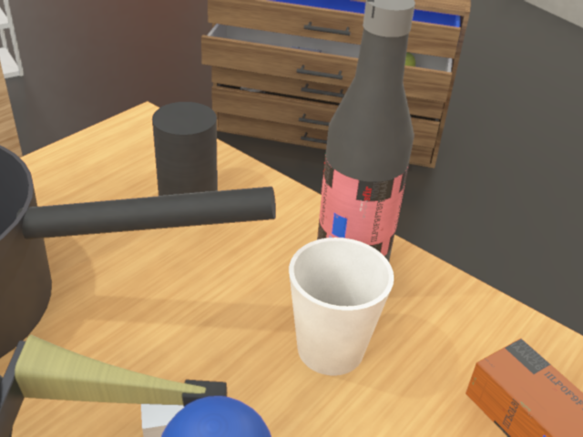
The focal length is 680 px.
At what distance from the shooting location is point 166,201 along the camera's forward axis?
442mm

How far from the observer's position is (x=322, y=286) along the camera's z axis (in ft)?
1.617

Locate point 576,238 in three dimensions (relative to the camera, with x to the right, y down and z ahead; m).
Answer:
(0.738, 0.053, 1.760)

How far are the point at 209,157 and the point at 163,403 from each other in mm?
266

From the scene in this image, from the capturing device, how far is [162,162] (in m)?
0.574

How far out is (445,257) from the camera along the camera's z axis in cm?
167.6

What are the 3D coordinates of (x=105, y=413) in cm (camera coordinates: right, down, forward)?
(-12.2, 12.8, 44.5)

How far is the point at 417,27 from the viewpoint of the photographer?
165.5cm

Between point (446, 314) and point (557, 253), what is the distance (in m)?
1.299

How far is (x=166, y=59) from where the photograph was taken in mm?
2429

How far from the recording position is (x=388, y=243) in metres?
0.517

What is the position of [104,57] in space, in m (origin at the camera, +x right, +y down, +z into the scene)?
(-0.666, -0.572, 2.414)

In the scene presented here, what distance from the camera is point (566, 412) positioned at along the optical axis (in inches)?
16.66

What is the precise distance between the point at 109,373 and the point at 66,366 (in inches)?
0.91

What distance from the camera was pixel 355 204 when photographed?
18.96 inches

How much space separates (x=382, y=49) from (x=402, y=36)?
14mm
